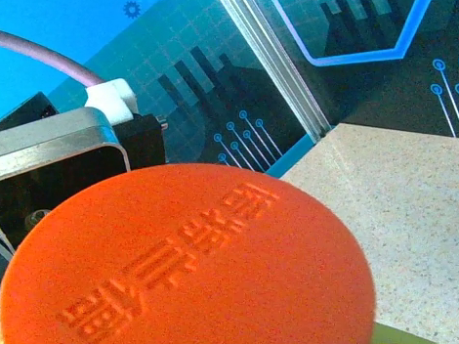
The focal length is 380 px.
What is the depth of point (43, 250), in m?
0.066
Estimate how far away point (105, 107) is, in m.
0.138
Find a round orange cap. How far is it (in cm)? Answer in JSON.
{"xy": [183, 288], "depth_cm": 6.0}
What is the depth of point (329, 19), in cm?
60.5
